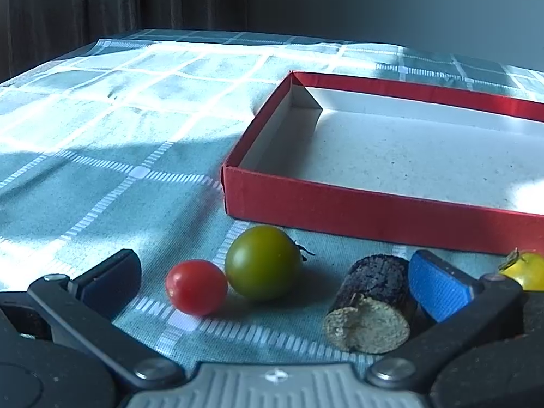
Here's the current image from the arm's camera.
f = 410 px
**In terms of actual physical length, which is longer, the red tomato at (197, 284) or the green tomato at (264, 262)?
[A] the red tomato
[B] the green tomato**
B

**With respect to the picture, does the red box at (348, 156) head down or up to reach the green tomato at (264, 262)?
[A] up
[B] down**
B

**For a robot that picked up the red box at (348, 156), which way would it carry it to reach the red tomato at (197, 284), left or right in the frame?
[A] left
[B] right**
A

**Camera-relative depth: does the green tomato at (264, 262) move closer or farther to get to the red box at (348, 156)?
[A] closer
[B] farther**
B

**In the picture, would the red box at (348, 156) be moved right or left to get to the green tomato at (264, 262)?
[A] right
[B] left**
B

